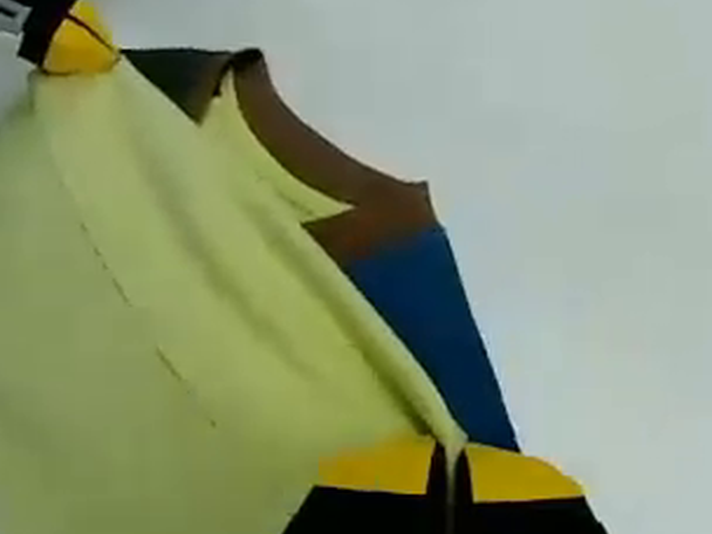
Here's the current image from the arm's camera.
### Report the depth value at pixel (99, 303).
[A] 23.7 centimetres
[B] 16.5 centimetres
[B] 16.5 centimetres

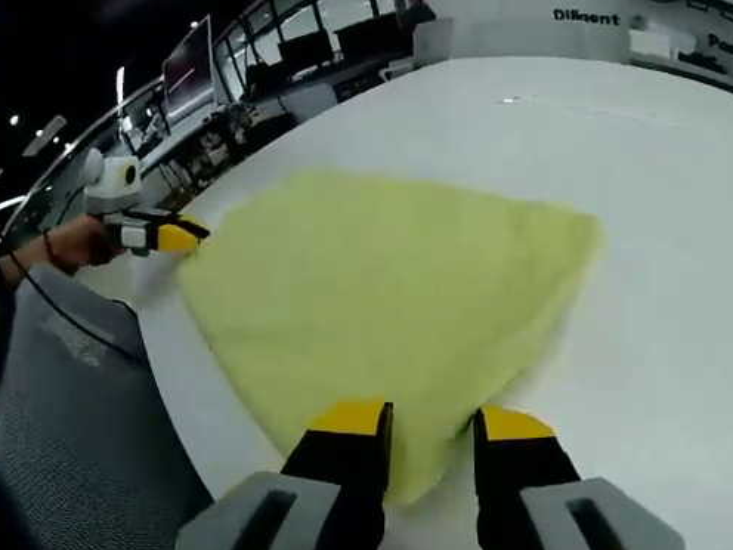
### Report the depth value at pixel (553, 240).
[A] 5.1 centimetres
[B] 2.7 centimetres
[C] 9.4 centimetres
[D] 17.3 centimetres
[D] 17.3 centimetres

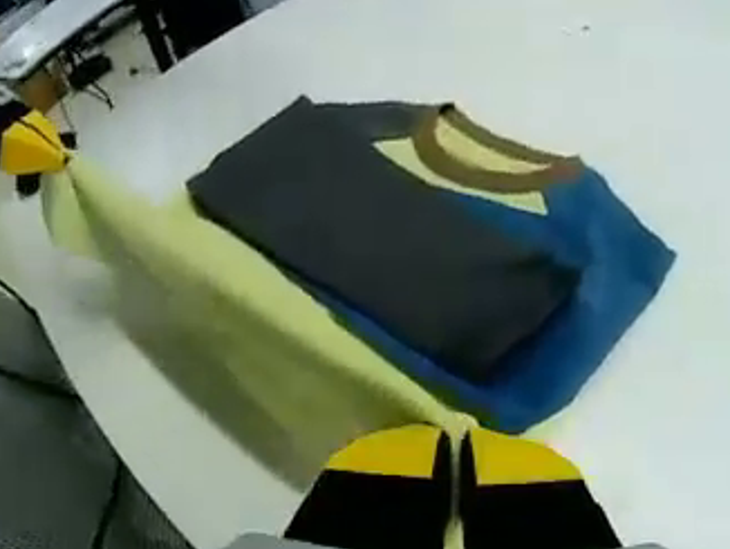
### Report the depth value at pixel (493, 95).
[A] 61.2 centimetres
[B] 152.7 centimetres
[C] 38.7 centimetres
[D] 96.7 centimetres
[C] 38.7 centimetres

